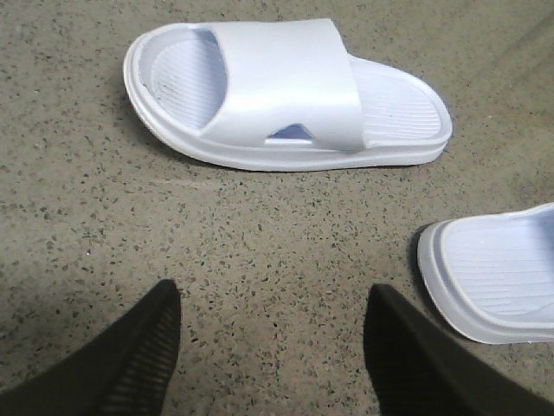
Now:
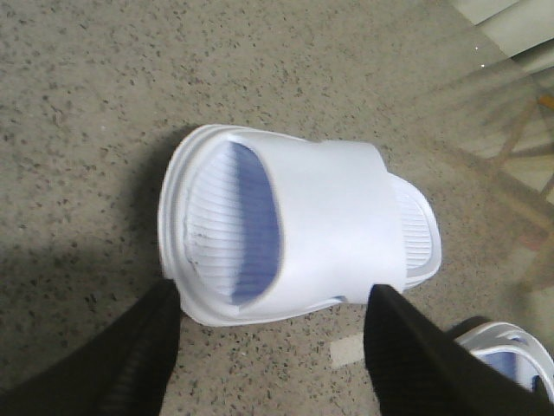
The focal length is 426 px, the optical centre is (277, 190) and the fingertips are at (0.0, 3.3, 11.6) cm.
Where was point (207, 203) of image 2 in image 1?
[173, 70]
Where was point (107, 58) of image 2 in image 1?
out of view
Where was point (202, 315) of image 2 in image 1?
[171, 137]
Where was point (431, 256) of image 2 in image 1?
[440, 130]
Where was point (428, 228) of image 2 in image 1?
[435, 110]
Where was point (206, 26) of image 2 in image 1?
out of view
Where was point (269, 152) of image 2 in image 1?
[220, 27]
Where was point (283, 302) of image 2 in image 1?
[237, 123]
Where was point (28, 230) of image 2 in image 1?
[42, 93]
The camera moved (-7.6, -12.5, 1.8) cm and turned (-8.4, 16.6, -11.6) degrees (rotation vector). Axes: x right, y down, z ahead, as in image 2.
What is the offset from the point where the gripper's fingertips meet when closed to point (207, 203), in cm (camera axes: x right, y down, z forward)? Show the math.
Match in image 1: (173, 70)
Lens distortion: small
Corrected for the turn = (173, 70) rotated by (8.4, -16.6, 11.6) degrees = (57, -57)
Disparity in y = -57 − 203 = -260 px
Pixels from centre = -57 − 190 = -247 px
Depth = (focal length × move down − pixels from centre × move ahead) / disparity = (426 × (-12.5) − (-247) × 1.8) / (-260) = (-5325 − (-444.6)) / (-260) = -4880.4 / (-260) = 18.8 cm
Right of the camera = (x − centre x) × depth / focal length = (207 − 277) × 18.8 / 426 = -3.1 cm
Down from the camera = (y − centre y) × depth / focal length = (203 − 190) × 18.8 / 426 = 0.6 cm
From the fingertips = (right, down, depth) − fingertips = (-3.1, 0.6, 18.8) − (0.0, 3.3, 11.6) = (-3.1, -2.7, 7.2) cm
If I closed now, would that point be between the fingertips? no
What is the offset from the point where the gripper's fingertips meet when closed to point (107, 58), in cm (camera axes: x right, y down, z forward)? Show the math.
Match in image 1: out of view, so can't triangulate
Estimated depth ≈ 19.3 cm
Right of the camera = (x − centre x) × depth / focal length = (107 − 277) × 19.3 / 426 = -7.7 cm
Down from the camera = (y − centre y) × depth / focal length = (58 − 190) × 19.3 / 426 = -6.0 cm
From the fingertips = (right, down, depth) − fingertips = (-7.7, -6.0, 19.3) − (0.0, 3.3, 11.6) = (-7.7, -9.3, 7.7) cm
If I closed now, would that point be between the fingertips? no
